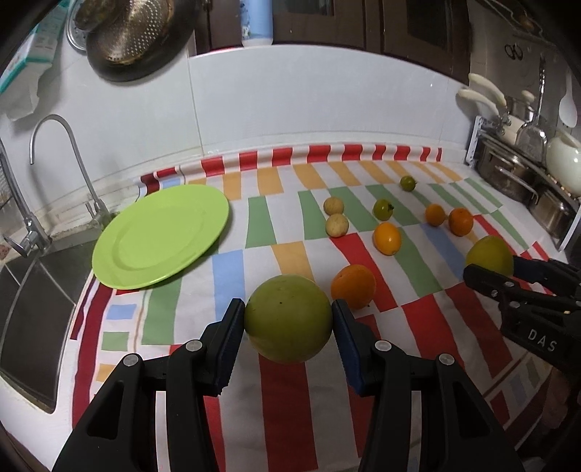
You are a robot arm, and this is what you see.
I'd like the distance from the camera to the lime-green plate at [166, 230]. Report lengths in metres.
0.285 m
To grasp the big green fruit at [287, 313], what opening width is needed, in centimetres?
4.3 cm
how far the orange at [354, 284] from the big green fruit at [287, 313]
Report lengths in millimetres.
96 mm
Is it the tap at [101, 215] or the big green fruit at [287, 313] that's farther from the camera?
the tap
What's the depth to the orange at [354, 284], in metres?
0.175 m
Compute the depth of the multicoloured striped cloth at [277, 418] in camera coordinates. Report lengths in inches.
5.0 in
